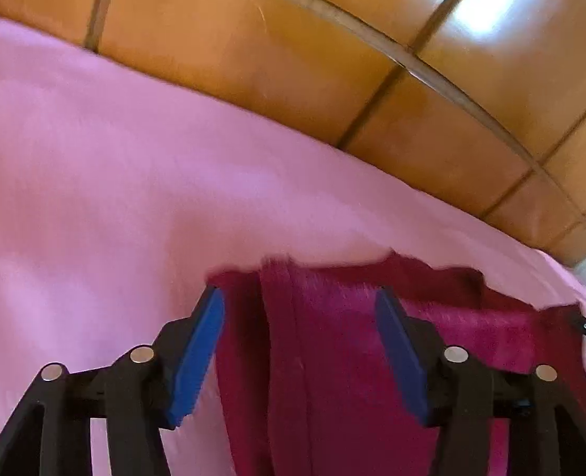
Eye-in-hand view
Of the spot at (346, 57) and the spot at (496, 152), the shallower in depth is the spot at (346, 57).
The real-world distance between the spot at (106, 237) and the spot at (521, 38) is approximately fifty-five centimetres.
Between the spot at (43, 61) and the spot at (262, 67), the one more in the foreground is the spot at (43, 61).
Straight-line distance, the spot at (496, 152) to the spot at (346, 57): thirty-three centimetres.
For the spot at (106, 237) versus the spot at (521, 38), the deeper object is the spot at (521, 38).
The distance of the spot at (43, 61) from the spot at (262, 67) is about twenty-seven centimetres.
